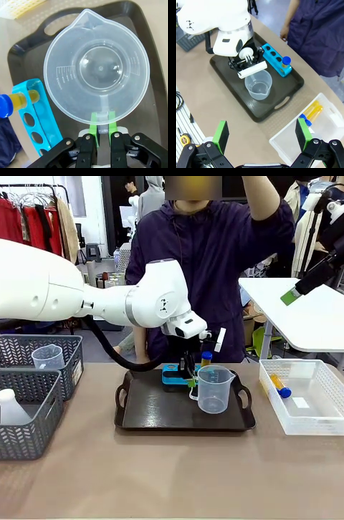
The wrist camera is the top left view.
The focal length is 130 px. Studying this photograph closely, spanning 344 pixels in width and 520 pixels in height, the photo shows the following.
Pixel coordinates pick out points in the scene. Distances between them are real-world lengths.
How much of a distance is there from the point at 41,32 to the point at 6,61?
0.13 m

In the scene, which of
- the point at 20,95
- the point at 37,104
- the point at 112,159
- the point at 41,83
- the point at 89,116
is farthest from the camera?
the point at 41,83

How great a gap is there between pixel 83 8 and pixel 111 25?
0.422ft

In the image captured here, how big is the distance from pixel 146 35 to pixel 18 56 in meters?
0.27

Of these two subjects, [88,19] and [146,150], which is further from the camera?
[88,19]

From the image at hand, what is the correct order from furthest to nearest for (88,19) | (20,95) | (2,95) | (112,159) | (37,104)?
1. (37,104)
2. (20,95)
3. (2,95)
4. (88,19)
5. (112,159)

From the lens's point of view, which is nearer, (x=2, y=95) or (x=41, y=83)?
(x=2, y=95)

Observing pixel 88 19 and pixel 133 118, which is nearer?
pixel 88 19

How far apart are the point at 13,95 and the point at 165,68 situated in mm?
278

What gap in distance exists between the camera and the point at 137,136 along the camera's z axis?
0.10 metres

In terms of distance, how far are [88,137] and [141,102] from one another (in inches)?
6.47

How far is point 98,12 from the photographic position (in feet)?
0.68

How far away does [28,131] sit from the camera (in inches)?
8.52

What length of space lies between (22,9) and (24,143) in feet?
1.11

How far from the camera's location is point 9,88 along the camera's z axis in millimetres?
286

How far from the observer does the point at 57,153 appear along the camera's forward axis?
87 mm

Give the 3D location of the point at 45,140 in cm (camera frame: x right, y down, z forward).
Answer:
(-7.4, 10.4, 21.4)

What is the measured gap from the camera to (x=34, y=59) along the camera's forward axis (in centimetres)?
25.7

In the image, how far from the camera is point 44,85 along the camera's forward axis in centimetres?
26.1

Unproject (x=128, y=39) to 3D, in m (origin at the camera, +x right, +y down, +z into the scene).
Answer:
(0.041, -0.042, 0.109)

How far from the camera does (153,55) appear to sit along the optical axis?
0.19 meters

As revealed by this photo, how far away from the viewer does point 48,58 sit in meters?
0.11

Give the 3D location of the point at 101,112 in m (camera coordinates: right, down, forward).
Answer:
(0.019, 0.031, 0.138)
